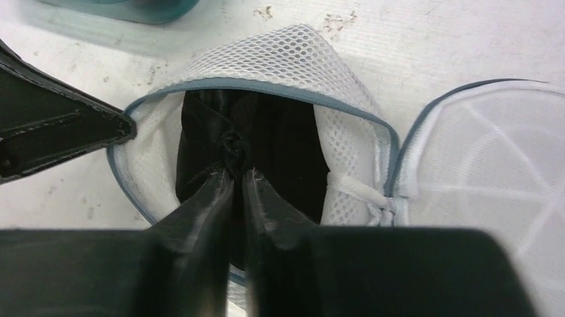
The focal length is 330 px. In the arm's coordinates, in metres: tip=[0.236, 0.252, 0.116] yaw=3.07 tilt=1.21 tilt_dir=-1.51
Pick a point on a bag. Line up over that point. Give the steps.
Bag: at (474, 174)
Where the gripper would land: (291, 202)
Error right in the picture ≈ 0.124 m
Error up in the picture ≈ 0.013 m
Picture right, in the arm's axes = (cos(yaw), sin(yaw)) = (cos(3.07), sin(3.07)) = (-0.997, 0.072)
Picture up, in the arm's axes = (-sin(yaw), cos(yaw)) = (-0.072, -0.997)
Move = error right * picture right + error up * picture up = 0.124 * (-0.997, 0.072) + 0.013 * (-0.072, -0.997) = (-0.125, -0.004) m
Goal = tip + move = (0.236, 0.252) + (-0.125, -0.004) = (0.111, 0.248) m
Length of the move = sqrt((-0.125)^2 + (-0.004)^2) = 0.125 m
Already lined up (within 0.02 m)? 0.125 >= 0.02, so no
